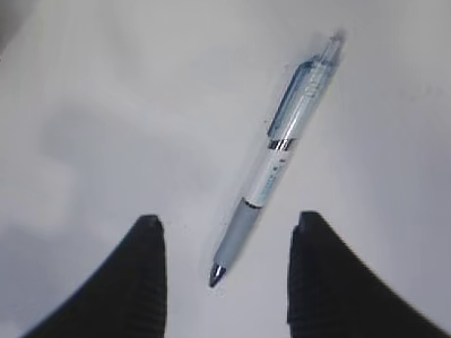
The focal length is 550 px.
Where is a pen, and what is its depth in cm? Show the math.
Position in the image: (312, 75)
Endpoints: (209, 282), (332, 36)
Size in the image = sqrt((332 - 209)**2 + (282 - 36)**2) = 275 px
Physical size ~ 14.7 cm
Depth = focal length * physical size / size in the image = 550 * 14.7 / 275 = 29.4 cm
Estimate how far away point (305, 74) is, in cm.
27.1
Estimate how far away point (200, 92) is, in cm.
29.7
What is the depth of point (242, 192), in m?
0.298
